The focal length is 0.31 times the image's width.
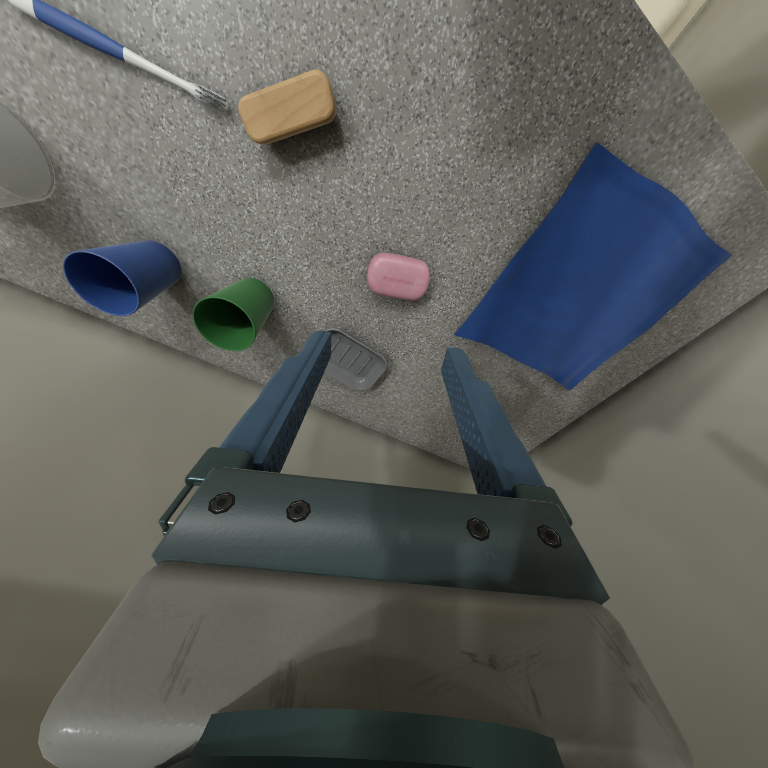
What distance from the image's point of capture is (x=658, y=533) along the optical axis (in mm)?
405

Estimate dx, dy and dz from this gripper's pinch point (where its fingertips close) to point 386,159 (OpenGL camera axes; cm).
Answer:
(0.0, 24.1, -15.0)

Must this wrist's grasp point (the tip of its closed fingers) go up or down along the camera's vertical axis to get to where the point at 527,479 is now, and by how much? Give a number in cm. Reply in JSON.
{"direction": "down", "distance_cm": 4.8}

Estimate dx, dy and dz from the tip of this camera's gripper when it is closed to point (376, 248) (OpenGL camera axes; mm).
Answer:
(-13, 167, -208)

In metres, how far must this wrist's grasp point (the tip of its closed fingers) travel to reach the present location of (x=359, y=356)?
0.31

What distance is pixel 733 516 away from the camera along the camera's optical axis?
1.153 feet

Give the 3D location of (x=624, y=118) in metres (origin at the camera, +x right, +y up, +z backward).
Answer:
(0.259, 0.285, -0.294)

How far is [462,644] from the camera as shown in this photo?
0.04 meters

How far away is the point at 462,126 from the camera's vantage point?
299 millimetres

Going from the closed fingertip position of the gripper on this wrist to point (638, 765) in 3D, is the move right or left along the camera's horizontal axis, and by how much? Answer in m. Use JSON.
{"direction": "right", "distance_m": 0.028}

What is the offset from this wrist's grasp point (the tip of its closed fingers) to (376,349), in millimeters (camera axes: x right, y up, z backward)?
(-15, 40, -307)

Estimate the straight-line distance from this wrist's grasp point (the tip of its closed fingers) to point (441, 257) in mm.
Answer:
277

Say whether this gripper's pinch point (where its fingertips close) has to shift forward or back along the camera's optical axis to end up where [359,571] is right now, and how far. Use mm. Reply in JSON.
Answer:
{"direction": "back", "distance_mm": 120}

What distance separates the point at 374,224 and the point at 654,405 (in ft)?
1.81

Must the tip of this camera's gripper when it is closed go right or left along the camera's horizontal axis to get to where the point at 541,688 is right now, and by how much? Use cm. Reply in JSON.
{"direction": "right", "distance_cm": 1.9}

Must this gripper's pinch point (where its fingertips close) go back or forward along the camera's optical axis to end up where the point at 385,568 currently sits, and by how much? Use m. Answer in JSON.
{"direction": "back", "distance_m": 0.119}

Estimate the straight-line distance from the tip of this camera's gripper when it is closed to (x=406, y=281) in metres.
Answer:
0.24

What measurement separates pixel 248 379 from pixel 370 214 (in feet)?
1.19

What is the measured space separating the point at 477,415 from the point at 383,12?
0.39 metres

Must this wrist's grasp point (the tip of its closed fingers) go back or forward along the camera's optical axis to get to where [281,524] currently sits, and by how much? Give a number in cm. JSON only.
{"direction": "back", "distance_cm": 11.5}
